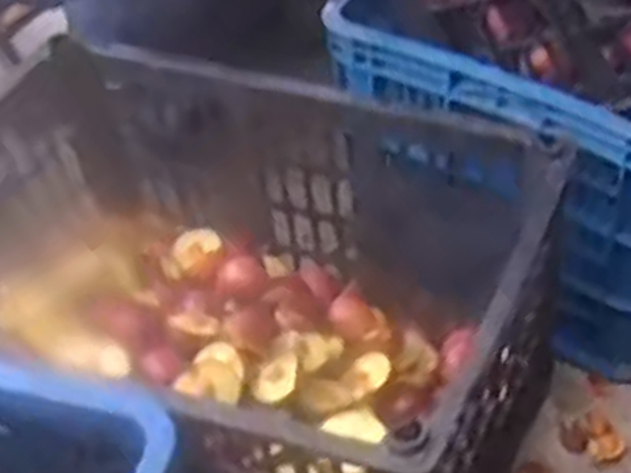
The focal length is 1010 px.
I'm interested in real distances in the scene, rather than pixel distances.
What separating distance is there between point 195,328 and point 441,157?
262 millimetres

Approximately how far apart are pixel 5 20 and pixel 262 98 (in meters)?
0.49

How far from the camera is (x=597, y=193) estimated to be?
32.53 inches

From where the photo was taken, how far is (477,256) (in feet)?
3.11

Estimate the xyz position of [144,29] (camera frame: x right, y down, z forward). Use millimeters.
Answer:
(-144, -178, 918)

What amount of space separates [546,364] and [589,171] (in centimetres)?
23.1

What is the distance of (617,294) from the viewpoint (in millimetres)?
891

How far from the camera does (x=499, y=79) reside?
0.82m

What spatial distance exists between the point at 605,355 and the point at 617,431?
0.08 m

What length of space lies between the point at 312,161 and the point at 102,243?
211 millimetres

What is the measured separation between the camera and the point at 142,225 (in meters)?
0.99

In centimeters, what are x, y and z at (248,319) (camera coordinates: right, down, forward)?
(-5.8, 7.4, 92.3)

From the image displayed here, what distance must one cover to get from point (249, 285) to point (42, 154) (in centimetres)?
21.8

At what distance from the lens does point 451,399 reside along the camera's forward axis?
2.002ft

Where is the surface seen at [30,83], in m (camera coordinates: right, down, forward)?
(-0.249, -0.136, 0.966)

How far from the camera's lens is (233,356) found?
83.4 cm

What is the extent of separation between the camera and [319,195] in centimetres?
94.4

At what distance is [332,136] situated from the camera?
2.897ft
